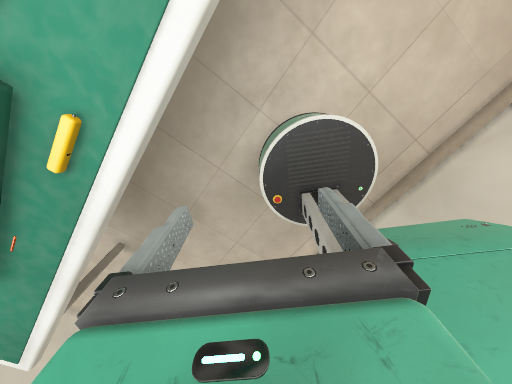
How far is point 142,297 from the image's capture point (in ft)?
0.22

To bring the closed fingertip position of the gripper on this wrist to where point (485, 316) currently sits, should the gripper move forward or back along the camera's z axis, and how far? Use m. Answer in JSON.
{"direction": "forward", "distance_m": 0.025}

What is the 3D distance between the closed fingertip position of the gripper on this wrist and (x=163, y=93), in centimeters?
35.3

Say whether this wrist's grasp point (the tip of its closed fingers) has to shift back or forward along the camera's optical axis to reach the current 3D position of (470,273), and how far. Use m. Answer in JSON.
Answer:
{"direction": "forward", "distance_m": 0.067}

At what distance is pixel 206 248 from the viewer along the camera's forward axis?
1459 millimetres

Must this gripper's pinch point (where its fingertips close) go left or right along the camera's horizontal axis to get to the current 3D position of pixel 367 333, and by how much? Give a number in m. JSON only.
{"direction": "right", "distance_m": 0.031}

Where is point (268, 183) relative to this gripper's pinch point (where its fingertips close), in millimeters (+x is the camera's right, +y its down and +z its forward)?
(65, -55, 777)

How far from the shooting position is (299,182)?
93.9cm

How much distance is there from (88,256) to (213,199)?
2.467 ft

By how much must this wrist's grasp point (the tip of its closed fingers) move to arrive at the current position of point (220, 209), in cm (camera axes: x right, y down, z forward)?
(-24.3, 10.8, 115.0)

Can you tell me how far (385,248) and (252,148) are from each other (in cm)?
109.2

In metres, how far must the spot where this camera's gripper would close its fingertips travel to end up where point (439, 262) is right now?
0.27

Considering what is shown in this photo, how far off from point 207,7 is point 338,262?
448 mm

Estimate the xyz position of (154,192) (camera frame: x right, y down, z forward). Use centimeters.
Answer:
(-67.3, 0.3, 125.8)

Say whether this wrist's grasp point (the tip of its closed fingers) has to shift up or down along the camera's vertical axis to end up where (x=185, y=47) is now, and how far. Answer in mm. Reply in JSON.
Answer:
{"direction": "up", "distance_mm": 279}

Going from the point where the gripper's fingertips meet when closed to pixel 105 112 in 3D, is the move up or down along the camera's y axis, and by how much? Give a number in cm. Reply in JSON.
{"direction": "up", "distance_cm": 17.4}

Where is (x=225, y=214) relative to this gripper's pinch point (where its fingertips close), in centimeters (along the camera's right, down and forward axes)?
(-21.1, 14.5, 116.7)

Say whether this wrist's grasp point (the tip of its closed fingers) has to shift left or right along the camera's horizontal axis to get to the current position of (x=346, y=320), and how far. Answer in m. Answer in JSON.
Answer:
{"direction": "right", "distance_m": 0.027}

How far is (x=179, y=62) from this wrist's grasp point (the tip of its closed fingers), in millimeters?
355

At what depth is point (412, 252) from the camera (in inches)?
10.68
